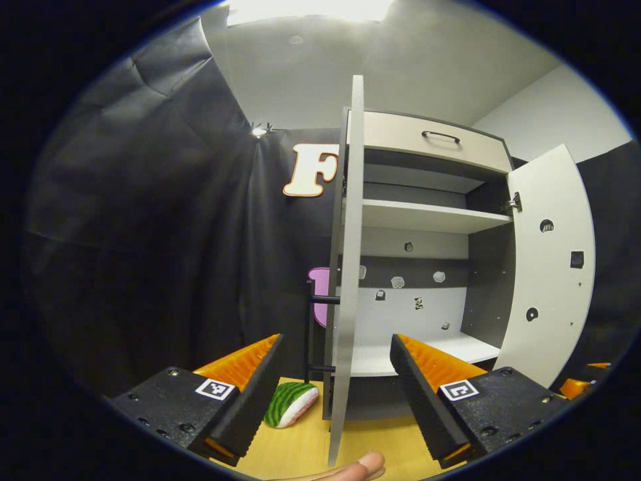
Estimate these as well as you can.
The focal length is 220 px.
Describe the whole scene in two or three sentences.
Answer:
A tall pale cabinet with dark side panels stands with its doors open, showing mostly empty shelves below a closed drawer. Dark sheeting covers the wall on the left, where a large letter F hangs, and a green striped toy lies on the yellowish floor. Two gripper fingers with orange pads and square markers reach in from below, and part of a person's hand shows at the bottom edge.
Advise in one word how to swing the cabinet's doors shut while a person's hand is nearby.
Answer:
Slowly
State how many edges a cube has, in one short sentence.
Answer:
A cube has twelve edges.
Depth estimate for the shoe cabinet at 428,140, please. (Unit: inches)
Answer:
Around 17.4 inches.
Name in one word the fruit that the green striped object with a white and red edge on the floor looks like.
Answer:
Watermelon
What's the depth of the surface at 361,137 in this frame in inches?
Answer:
It's about 7.8 inches away.
